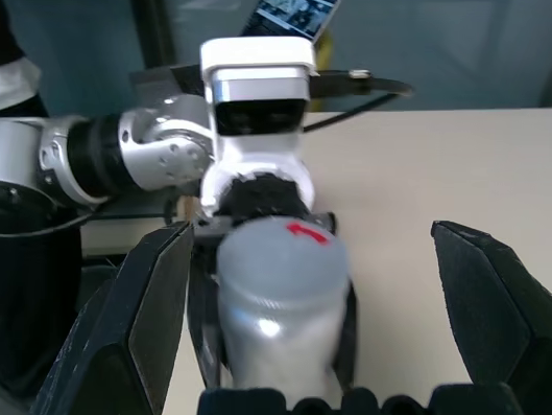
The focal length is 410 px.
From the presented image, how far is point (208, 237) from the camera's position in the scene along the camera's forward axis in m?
0.190

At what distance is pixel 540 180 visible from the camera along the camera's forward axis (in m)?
0.519

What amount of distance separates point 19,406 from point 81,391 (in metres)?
1.109

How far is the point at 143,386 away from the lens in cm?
7.8

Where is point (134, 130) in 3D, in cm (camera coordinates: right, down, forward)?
(-9.2, -5.0, 27.0)

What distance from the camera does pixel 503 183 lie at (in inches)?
20.32

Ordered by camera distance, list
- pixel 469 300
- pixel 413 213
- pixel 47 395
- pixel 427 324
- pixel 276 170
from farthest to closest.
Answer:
pixel 413 213
pixel 427 324
pixel 276 170
pixel 469 300
pixel 47 395

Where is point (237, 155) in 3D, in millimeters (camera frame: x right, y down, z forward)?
(-20, -28, 219)

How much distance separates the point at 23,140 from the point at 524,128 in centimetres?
68.1

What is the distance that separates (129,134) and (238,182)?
10.0cm

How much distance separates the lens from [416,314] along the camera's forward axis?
1.165 ft

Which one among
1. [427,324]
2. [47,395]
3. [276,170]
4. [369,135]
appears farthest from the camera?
[369,135]

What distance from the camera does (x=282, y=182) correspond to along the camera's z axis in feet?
0.694

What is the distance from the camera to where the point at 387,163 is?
1.876 feet

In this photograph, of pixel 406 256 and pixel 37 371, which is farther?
pixel 37 371

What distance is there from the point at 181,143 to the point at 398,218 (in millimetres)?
285

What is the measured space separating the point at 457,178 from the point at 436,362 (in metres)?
0.290

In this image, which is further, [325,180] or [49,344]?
[49,344]

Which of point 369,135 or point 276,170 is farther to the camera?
point 369,135

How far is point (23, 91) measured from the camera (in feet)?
2.216

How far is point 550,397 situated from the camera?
0.072 metres

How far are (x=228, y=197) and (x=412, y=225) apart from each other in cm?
30.3

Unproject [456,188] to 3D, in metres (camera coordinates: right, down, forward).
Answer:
(0.226, -0.024, 0.511)
